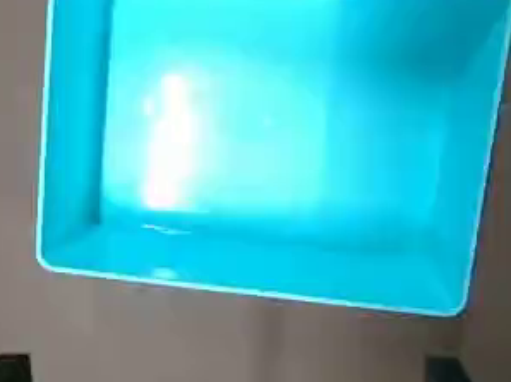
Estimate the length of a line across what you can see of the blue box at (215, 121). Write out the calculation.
Physical size ~ 32.3 cm
Edges: (44, 102), (489, 152)
Apparent size = sqrt((489 - 44)**2 + (152 - 102)**2) = 448 px
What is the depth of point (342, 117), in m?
0.570
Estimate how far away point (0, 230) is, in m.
0.596
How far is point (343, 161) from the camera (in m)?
0.577
